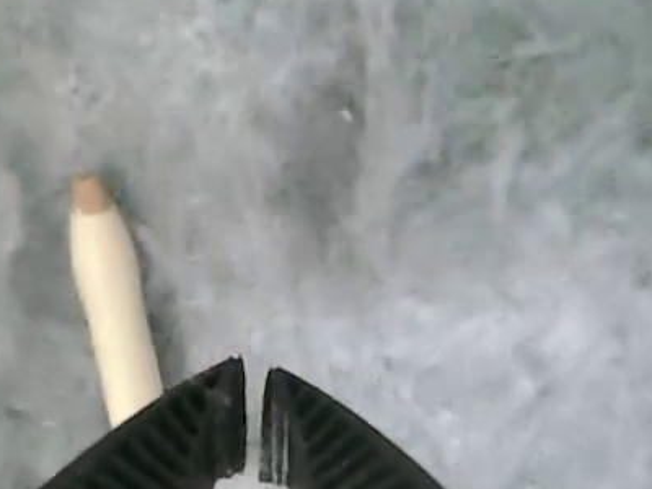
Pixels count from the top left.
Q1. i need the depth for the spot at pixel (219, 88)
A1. 122 millimeters

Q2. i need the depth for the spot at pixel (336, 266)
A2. 139 millimeters

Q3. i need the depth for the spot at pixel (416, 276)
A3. 141 millimeters

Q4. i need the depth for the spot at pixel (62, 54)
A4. 118 millimeters

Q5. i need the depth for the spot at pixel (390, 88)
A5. 123 millimeters

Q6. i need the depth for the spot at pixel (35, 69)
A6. 119 millimeters

